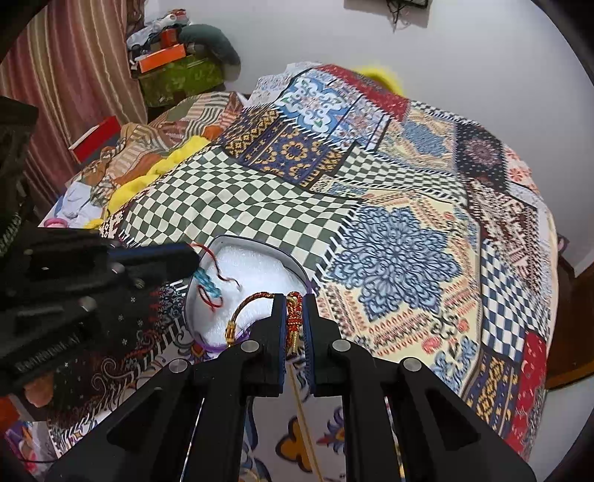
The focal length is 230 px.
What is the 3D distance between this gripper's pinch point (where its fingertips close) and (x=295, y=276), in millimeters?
58

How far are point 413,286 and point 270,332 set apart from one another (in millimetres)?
150

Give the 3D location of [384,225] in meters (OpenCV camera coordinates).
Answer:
(0.099, -0.021, 0.227)

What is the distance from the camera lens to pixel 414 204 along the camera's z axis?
24.8cm

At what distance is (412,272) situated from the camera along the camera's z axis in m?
0.192

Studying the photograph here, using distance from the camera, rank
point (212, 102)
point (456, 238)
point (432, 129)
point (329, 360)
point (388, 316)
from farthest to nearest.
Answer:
1. point (212, 102)
2. point (432, 129)
3. point (456, 238)
4. point (388, 316)
5. point (329, 360)

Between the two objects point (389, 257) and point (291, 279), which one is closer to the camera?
point (291, 279)

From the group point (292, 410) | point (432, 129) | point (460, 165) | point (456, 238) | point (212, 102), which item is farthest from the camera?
point (212, 102)

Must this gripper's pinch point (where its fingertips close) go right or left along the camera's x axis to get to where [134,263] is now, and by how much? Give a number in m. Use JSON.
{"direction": "left", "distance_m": 0.079}

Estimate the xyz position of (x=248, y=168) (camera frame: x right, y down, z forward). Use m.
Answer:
(-0.060, -0.114, 0.324)

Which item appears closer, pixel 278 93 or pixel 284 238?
pixel 284 238

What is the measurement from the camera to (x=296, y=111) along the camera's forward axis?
14.48 inches

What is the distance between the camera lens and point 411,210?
0.243 meters

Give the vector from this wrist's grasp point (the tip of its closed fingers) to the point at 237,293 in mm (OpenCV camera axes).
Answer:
(-44, 2, 50)

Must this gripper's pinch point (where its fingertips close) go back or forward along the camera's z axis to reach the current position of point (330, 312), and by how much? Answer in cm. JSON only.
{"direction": "forward", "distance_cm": 5.7}

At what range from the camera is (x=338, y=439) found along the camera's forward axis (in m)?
0.104

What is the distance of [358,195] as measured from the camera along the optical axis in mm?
280

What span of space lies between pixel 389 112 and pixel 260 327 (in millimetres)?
548

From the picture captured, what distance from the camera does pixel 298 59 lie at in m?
1.006

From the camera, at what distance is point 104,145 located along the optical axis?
28.64 inches

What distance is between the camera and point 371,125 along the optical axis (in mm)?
397

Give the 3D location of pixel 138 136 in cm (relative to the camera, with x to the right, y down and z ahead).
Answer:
(-57.1, -41.2, 65.5)

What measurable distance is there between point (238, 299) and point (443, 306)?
171 millimetres

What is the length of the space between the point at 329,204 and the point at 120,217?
0.298 m

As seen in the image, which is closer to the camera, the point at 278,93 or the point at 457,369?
the point at 457,369

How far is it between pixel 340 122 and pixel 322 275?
12.27 inches

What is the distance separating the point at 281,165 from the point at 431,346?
11.99 inches
